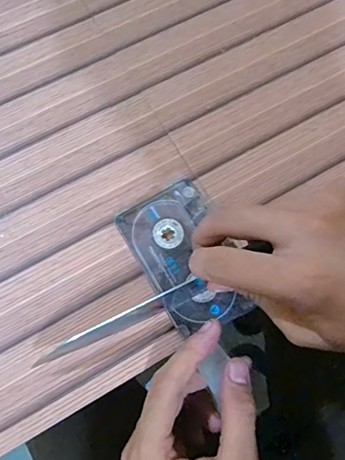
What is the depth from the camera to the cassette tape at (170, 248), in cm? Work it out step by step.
Edge pixels: (154, 195), (226, 324)
Actual span across the line of sight: about 10.1 cm
Apparent span = sqrt((226 - 154)^2 + (324 - 195)^2) = 148 px
Focal length: about 430 px
Distance = focal length * actual span / apparent span = 430 * 10.1 / 148 = 29.3 cm
